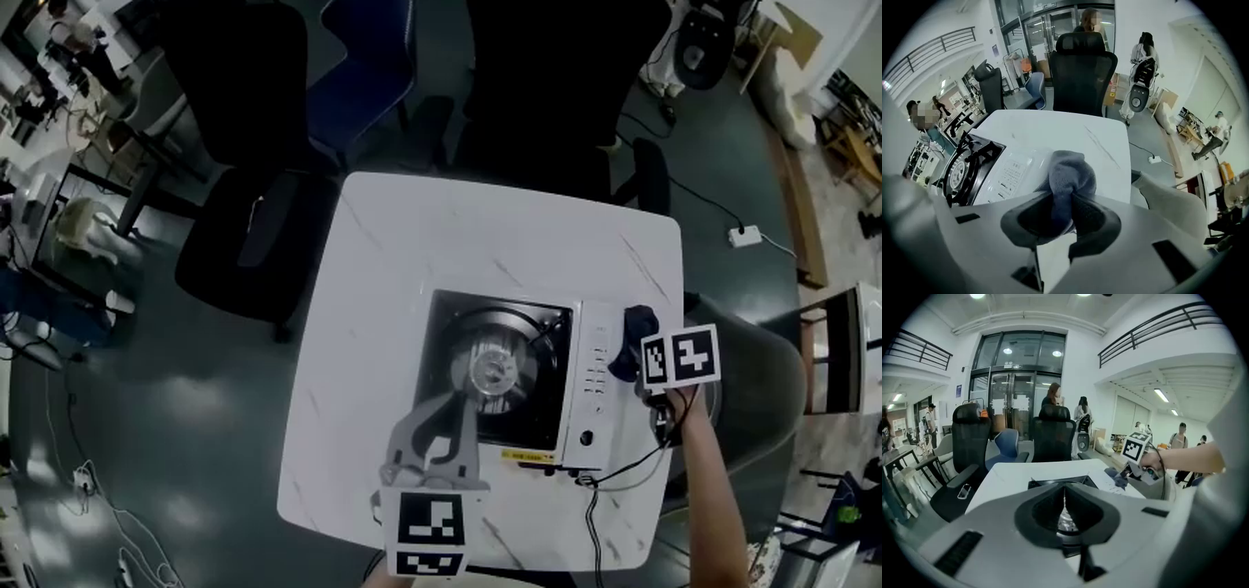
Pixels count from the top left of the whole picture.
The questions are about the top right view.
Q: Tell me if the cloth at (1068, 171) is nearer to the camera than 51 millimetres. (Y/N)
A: N
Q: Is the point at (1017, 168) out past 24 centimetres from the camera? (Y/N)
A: N
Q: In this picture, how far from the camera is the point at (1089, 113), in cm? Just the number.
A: 71.5
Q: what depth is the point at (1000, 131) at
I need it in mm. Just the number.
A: 313
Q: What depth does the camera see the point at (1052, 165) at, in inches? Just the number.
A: 4.2
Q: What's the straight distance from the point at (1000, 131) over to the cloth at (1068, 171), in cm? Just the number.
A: 35.8
